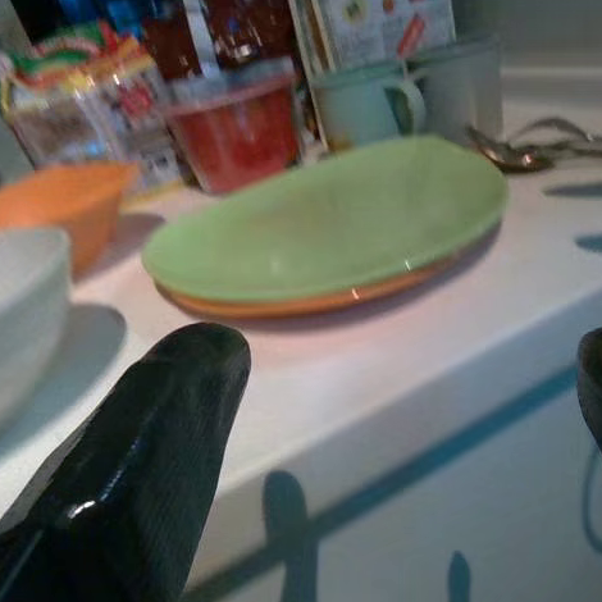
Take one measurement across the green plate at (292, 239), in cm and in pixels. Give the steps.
Real size ≈ 20.5 cm
Edges: (158, 283), (498, 173)
Apparent size = √((498 − 158)² + (283 − 173)²) = 357 px
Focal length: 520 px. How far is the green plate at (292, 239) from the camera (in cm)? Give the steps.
Depth = focal length × real size / apparent size = 520 × 20.5 / 357 = 29.9 cm
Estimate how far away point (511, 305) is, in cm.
22.8
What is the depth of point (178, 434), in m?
0.070
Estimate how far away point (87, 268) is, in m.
0.393
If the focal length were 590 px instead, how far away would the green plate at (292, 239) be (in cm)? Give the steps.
Depth = focal length × real size / apparent size = 590 × 20.5 / 357 = 33.9 cm
